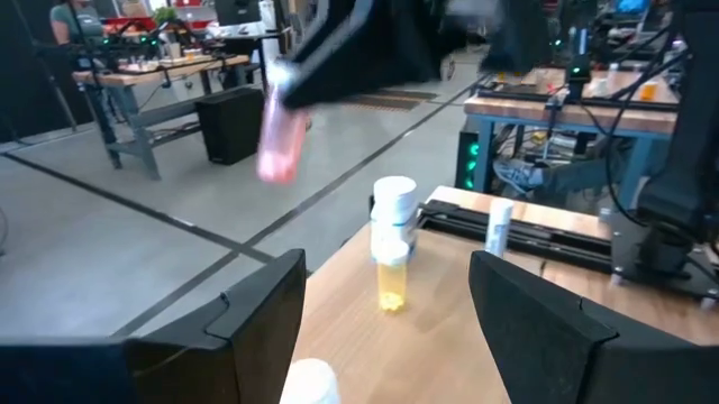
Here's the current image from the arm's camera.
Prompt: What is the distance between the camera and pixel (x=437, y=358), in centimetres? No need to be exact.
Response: ~28 centimetres

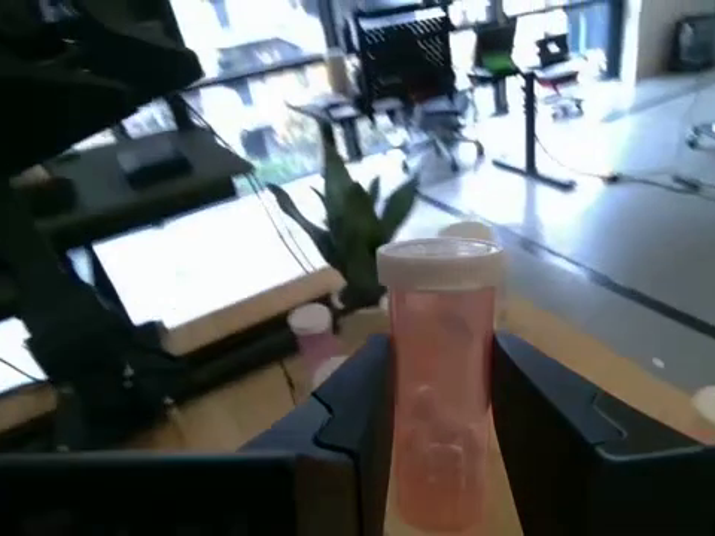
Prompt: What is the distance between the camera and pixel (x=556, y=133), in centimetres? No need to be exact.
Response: ~386 centimetres

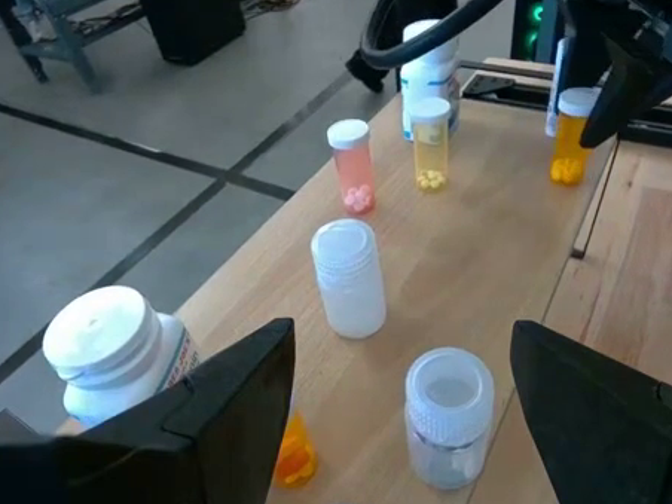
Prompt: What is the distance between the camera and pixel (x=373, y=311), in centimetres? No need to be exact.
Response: ~26 centimetres

